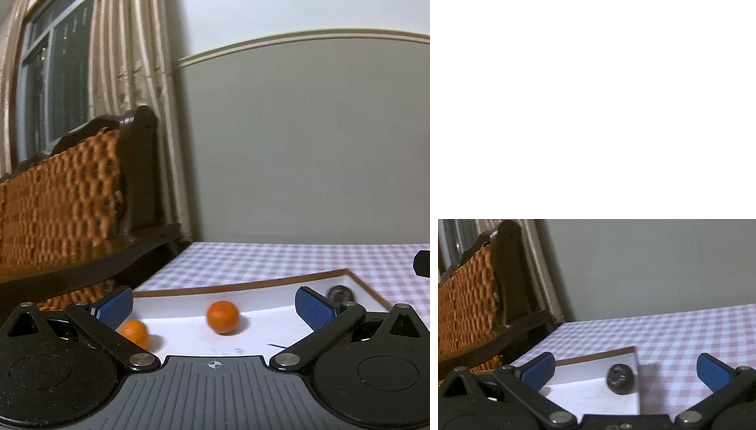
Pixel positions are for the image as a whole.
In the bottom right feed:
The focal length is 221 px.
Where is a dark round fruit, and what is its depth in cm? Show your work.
Position in the image: (620, 379)
Endpoints: (606, 376), (635, 382)
Apparent size = √((635 − 606)² + (382 − 376)²) = 30 px
True size ≈ 4.0 cm
Distance from the camera = focal length × true size / apparent size = 221 × 4.0 / 30 = 29.5 cm
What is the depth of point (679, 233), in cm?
49.4
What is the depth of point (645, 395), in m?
0.27
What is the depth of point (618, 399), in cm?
27.0
